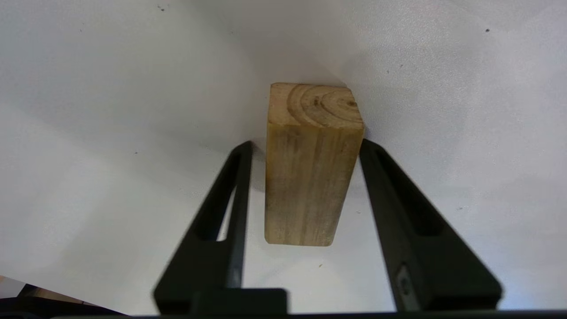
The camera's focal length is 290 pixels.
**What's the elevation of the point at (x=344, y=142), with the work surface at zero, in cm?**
2.5

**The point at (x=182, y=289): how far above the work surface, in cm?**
6.6

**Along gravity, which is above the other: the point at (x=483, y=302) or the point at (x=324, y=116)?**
point at (x=483, y=302)

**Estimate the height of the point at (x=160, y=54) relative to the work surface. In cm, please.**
0.0

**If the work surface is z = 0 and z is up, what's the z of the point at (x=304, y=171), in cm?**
2.5

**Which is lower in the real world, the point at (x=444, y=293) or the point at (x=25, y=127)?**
point at (x=25, y=127)

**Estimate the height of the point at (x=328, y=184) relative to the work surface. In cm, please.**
2.5

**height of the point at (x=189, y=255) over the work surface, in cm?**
5.6

